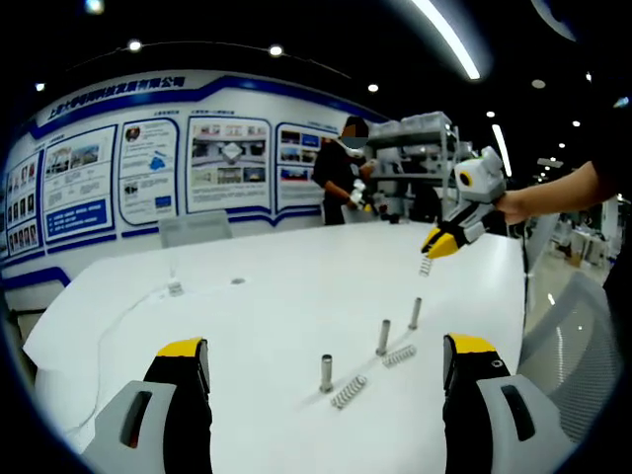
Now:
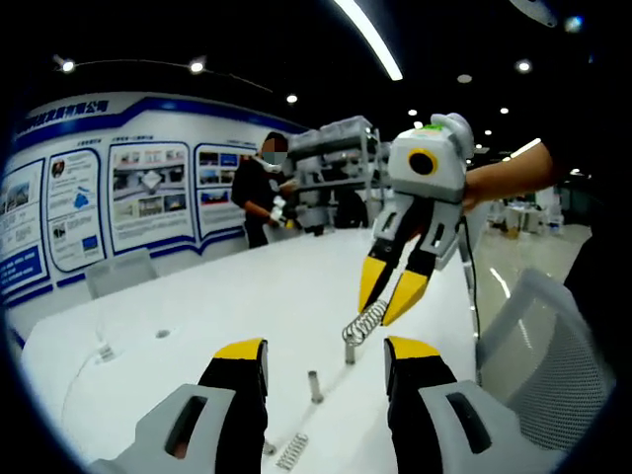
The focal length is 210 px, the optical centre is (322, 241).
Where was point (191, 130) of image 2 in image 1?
[272, 109]
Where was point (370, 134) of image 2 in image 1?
[450, 131]
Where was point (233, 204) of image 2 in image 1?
[313, 183]
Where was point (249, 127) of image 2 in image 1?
[330, 111]
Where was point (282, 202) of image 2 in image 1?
[362, 186]
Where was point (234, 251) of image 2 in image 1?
[310, 225]
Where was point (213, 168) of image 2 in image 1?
[295, 147]
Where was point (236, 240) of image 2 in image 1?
[312, 217]
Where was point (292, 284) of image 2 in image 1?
[366, 259]
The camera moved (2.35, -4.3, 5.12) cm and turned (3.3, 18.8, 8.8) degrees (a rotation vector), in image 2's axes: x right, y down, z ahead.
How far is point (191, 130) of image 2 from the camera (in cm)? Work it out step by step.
Same point in image 1: (272, 109)
Lens distortion: too large to triangulate
Depth by eye ≈ 177.0 cm
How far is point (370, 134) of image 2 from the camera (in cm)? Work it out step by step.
Same point in image 1: (450, 131)
Lens distortion: too large to triangulate
Depth by eye ≈ 228.1 cm
